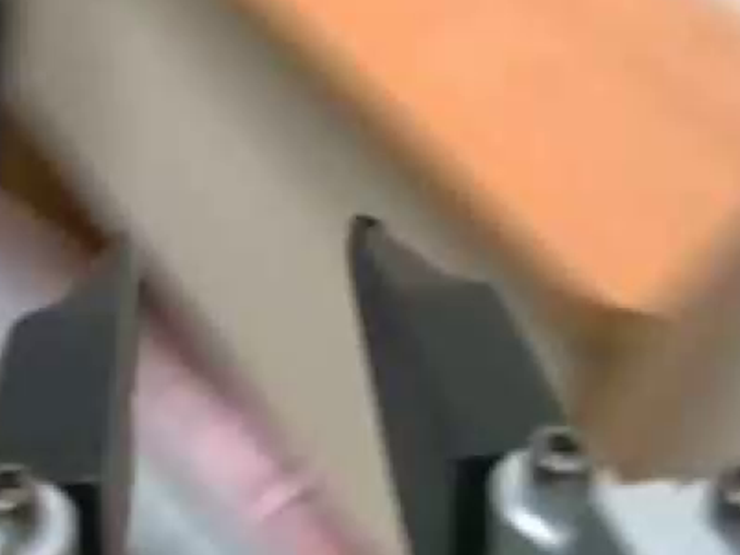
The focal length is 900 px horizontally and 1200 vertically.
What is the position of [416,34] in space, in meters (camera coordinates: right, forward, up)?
(0.019, 0.407, 0.081)

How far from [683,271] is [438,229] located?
3.54 inches

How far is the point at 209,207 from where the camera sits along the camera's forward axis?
46.8 cm

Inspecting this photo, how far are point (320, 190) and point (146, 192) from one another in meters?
0.130

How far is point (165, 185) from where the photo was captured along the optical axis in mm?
487

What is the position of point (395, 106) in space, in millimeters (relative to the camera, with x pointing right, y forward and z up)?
(9, 362, 51)

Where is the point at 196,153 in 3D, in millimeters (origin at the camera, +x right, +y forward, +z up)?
(-91, 465, 49)

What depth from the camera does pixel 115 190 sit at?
0.517 meters

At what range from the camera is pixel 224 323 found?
19.03 inches

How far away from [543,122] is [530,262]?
75 millimetres

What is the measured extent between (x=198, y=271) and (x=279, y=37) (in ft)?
0.404

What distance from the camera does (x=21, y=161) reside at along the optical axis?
593mm

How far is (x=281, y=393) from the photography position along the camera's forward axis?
0.468m

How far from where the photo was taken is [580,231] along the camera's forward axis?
1.147 feet

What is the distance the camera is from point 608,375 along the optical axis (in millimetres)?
351

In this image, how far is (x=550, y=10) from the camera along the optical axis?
48.6 cm

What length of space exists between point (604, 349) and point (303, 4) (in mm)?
159
